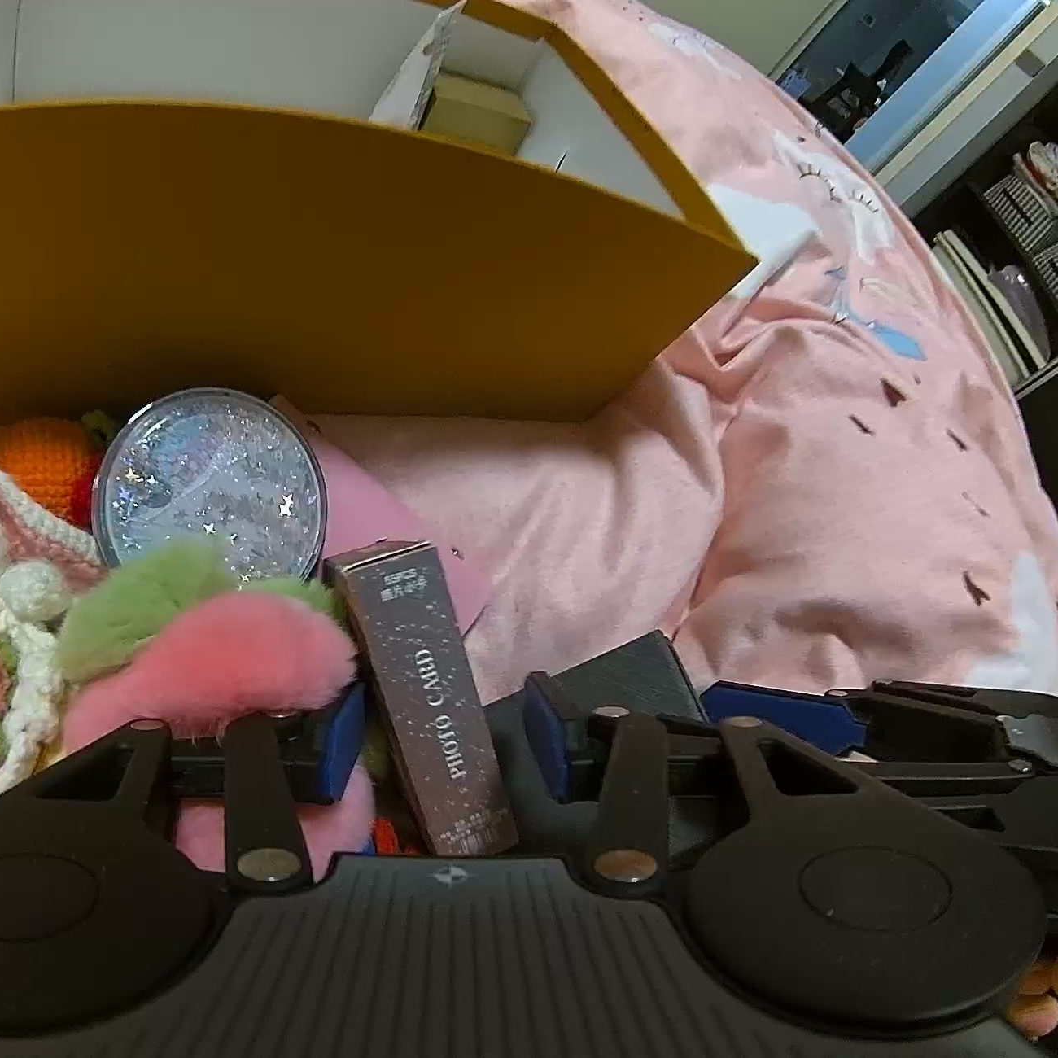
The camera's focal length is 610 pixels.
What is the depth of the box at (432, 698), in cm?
15.1
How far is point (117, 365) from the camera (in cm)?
16.0
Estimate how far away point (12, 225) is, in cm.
10.1
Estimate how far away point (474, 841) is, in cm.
13.6
